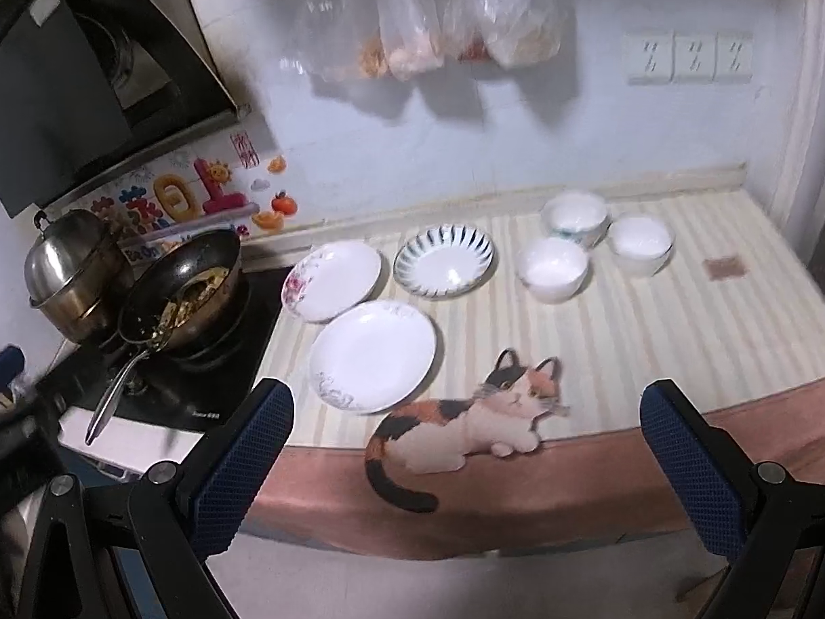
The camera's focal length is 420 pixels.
Query: Which vertical direction in the frame gets the cat-print cloth at column 470, row 419 over to the flower-print plate at column 334, row 280?
[A] up [B] down
Result: A
Query: Is the measured width of the blue-striped plate at column 446, row 263 above 10 centimetres?
[A] No [B] Yes
Result: B
Query: To get the flower-print plate at column 334, row 280 over to the cat-print cloth at column 470, row 419, would it have to go right or left in the image?
[A] right [B] left
Result: A
Query: Going from the plain white plate at column 371, row 354 to the blue-striped plate at column 446, row 263, what are the camera-frame left/right, up/down and forward/back distances?
[A] 11.2 centimetres to the left / 14.5 centimetres up / 12.1 centimetres forward [B] 11.2 centimetres to the left / 14.5 centimetres down / 12.1 centimetres forward [C] 11.2 centimetres to the right / 14.5 centimetres down / 12.1 centimetres forward [D] 11.2 centimetres to the right / 14.5 centimetres up / 12.1 centimetres forward
Result: D
Query: i need to know: does the cat-print cloth at column 470, row 419 go farther from the camera or closer to the camera when it's moved to the flower-print plate at column 334, row 280?
[A] closer [B] farther
Result: B
